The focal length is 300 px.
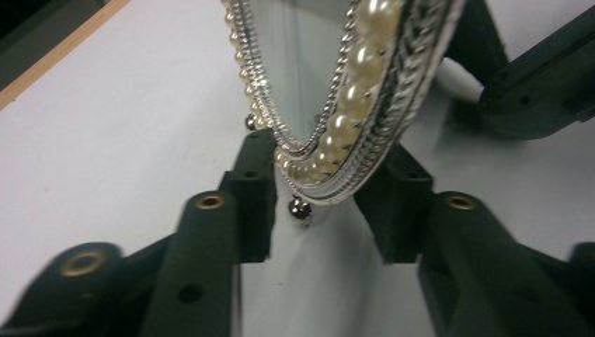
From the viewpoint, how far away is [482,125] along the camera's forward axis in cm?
12.9

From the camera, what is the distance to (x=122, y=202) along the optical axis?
0.514ft

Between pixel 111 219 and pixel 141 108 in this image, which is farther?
pixel 141 108

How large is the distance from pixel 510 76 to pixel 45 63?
1.335 ft

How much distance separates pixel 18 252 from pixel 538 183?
0.24 meters

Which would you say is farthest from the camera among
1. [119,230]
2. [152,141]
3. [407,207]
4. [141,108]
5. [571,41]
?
[141,108]

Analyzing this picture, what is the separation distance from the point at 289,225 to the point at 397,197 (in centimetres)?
6.6

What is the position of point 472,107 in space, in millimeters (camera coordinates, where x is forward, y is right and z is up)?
(136, 79, 27)

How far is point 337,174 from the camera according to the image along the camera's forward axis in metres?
0.08

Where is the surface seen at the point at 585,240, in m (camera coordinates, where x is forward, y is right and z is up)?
(0.097, 0.093, -0.023)

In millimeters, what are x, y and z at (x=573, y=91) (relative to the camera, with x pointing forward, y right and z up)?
(86, 79, 22)

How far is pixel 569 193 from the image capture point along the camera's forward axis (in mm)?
106

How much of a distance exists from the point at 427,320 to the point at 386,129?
2.72 inches

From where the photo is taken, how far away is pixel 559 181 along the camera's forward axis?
108mm

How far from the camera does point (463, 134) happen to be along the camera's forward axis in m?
0.13

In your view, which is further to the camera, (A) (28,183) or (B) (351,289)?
(A) (28,183)

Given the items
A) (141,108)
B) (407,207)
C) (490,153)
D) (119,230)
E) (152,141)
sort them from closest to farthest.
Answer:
(407,207) < (490,153) < (119,230) < (152,141) < (141,108)

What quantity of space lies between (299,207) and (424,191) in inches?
2.58

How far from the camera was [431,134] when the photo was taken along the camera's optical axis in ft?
0.44

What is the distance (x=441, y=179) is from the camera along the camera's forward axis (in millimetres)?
121

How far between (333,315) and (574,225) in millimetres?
86

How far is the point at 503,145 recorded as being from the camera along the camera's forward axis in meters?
0.12

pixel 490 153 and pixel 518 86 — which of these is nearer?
pixel 518 86
